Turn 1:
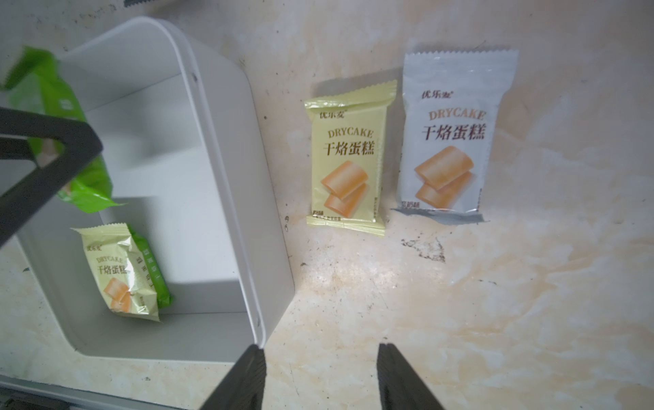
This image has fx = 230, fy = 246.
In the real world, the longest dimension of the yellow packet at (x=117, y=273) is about 3.1 inches.
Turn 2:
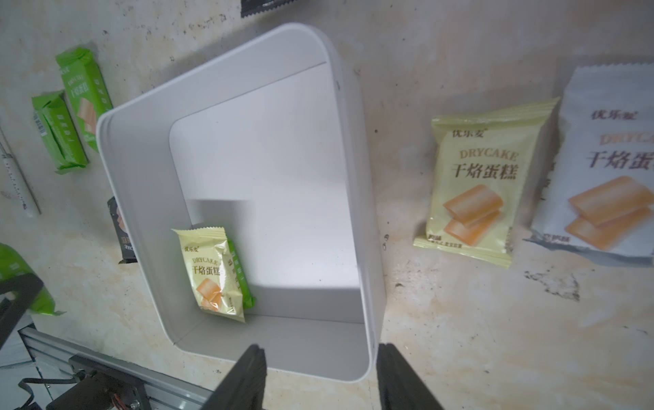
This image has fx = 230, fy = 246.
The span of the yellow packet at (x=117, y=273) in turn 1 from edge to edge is 1.8 inches.
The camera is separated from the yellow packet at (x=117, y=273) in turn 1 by 7.4 inches.
